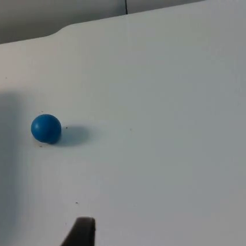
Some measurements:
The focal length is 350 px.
The distance from the camera to the ball at (46, 128) is 49.1 centimetres.
The breadth of the ball at (46, 128) is about 4.3 centimetres.
